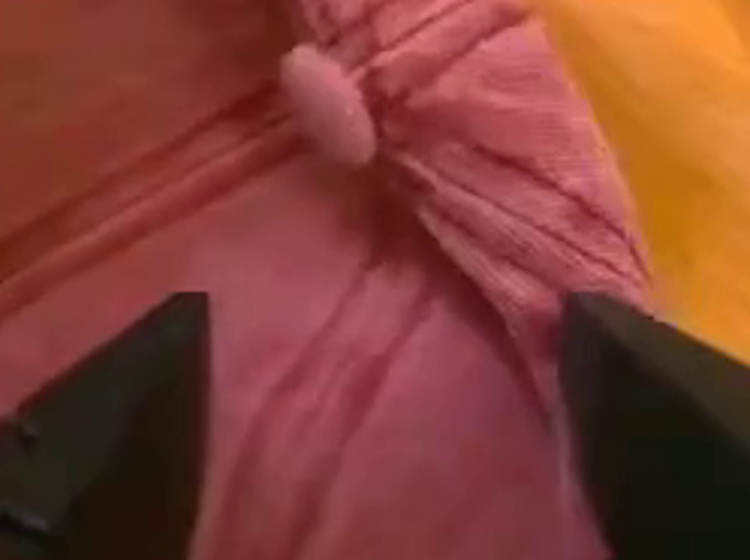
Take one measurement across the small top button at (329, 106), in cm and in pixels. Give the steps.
True size ≈ 1.9 cm
Opposite edges: (293, 52), (368, 165)
Size in pixels = sqrt((368 - 293)^2 + (165 - 52)^2) = 136 px
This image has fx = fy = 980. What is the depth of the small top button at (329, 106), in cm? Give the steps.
Depth = focal length * true size / size in pixels = 980 * 1.9 / 136 = 13.7 cm
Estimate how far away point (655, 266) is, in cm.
15.3
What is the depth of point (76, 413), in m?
0.074
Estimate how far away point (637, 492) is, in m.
0.088
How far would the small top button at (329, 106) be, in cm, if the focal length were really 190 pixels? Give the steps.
Depth = focal length * true size / size in pixels = 190 * 1.9 / 136 = 2.7 cm
